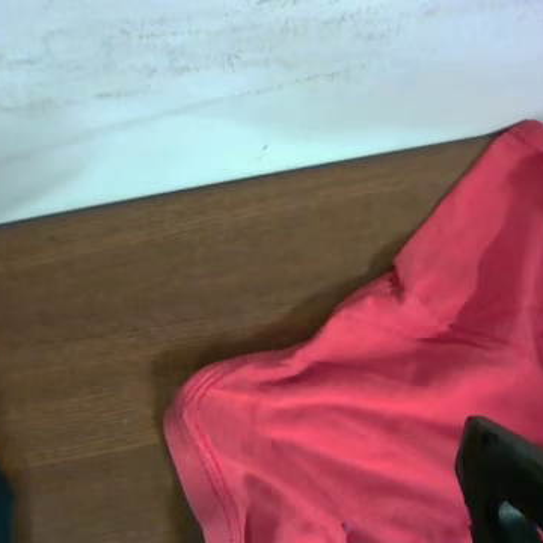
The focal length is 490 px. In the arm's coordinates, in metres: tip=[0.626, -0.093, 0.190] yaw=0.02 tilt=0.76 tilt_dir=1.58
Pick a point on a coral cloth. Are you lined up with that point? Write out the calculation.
Coral cloth: pixel (530, 323)
Going straight down, the gripper lands at: (220, 432)
Error right in the picture ≈ 0.183 m
Error up in the picture ≈ 0.061 m
Picture right, in the arm's axes = (cos(yaw), sin(yaw)) = (cos(0.02), sin(0.02)) = (1.000, 0.020)
Picture up, in the arm's axes = (-sin(yaw), cos(yaw)) = (-0.020, 1.000)
Move = error right × picture right + error up × picture up = 0.183 × (1.000, 0.020) + 0.061 × (-0.020, 1.000) = (0.182, 0.065) m
New position = tip + move = (0.626, -0.093) + (0.182, 0.065) = (0.808, -0.028) m
Distance to move = √(0.182² + 0.065²) = 0.193 m
Lined up (within 0.02 m)? 0.193 ≥ 0.02, so no
